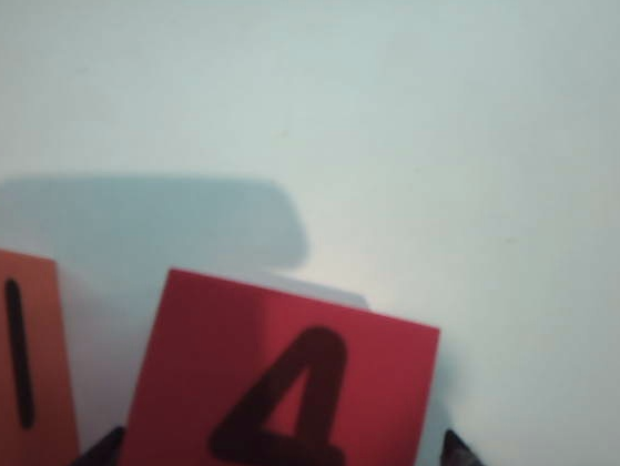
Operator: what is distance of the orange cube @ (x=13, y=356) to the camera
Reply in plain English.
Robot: That's 10.7 cm.
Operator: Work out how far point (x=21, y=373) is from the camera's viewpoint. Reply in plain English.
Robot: It's 10.9 cm away.
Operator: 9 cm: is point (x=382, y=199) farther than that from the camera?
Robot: Yes.
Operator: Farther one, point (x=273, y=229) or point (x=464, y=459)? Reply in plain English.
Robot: My answer is point (x=273, y=229).
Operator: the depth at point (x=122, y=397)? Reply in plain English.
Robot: It's about 13.1 cm away.
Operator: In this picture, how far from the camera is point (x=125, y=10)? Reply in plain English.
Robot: Estimated at 14.5 cm.
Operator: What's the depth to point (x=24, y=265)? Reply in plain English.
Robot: It's 11.9 cm away.
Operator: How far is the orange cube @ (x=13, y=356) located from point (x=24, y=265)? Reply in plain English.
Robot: That's roughly 2.2 cm.
